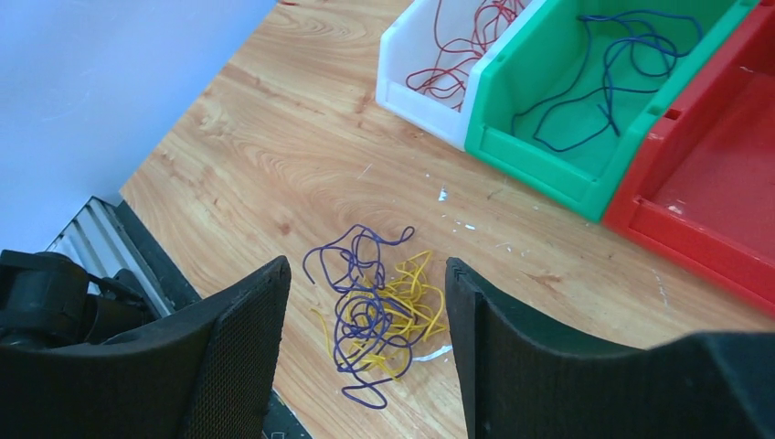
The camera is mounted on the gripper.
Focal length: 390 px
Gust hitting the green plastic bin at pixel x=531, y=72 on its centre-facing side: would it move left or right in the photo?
right
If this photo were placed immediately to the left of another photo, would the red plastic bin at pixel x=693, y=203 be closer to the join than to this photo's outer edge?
yes
